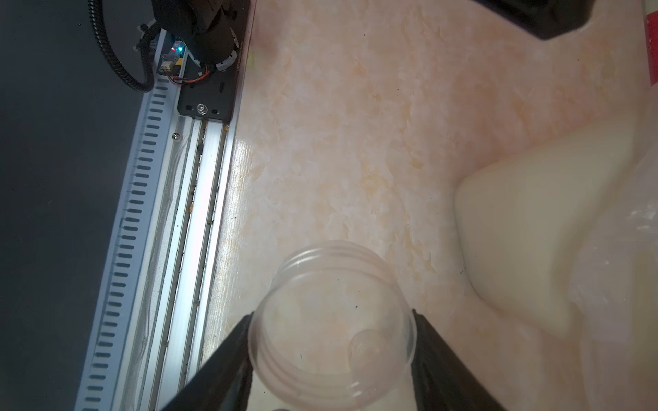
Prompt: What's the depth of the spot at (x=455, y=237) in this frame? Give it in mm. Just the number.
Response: 343

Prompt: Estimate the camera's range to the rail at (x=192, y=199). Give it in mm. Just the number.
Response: 323

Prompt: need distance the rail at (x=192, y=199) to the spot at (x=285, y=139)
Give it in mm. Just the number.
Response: 153

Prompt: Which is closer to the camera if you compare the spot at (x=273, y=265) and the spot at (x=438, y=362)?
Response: spot at (x=438, y=362)

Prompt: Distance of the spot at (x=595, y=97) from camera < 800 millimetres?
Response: Yes.

